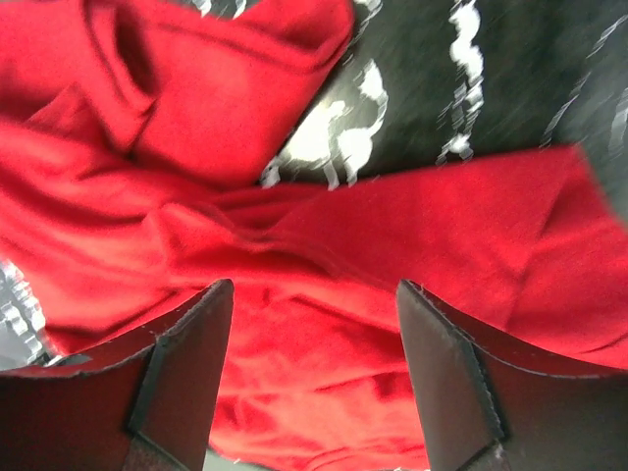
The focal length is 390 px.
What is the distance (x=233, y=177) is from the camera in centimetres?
19.3

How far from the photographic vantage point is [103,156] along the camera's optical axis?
0.627 feet

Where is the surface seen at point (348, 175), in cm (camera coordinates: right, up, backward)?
(1.5, 3.1, -18.6)

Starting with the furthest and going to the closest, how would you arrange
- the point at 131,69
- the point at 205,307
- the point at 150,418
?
the point at 131,69, the point at 205,307, the point at 150,418

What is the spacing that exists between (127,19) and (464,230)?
17.9 centimetres

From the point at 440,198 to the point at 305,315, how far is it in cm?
9.7

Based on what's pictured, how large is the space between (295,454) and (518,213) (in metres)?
0.254

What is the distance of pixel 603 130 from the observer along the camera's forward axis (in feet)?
0.472

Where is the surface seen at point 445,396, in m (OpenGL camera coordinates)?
(0.032, -0.039, -0.094)

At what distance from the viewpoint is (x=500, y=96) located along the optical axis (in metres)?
0.150

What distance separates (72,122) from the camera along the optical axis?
190 mm

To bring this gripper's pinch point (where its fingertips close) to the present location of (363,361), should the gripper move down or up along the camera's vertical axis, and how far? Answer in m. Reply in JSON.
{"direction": "down", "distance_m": 0.046}

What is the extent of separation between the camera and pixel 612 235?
156 millimetres

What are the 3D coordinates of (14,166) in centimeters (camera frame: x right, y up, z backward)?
(-16.3, 3.9, -20.4)

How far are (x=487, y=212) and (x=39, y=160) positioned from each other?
0.713 ft

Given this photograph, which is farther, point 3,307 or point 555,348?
point 3,307

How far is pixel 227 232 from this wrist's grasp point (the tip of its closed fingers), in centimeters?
4.5

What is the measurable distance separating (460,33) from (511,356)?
0.123m

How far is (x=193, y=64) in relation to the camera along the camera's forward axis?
0.171 m

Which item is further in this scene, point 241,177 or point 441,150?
point 241,177

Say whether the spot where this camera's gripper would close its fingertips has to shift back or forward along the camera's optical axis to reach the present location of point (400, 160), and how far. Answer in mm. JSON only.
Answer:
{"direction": "forward", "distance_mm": 25}

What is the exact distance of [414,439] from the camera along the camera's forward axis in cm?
25.7

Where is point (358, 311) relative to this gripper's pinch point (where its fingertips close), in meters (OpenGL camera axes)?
(0.021, -0.014, -0.031)

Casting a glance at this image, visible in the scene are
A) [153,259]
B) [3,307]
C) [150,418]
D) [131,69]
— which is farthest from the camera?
[3,307]

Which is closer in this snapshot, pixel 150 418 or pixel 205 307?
pixel 150 418

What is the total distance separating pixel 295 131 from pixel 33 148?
0.132 metres

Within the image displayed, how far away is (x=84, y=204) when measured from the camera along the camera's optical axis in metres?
0.200
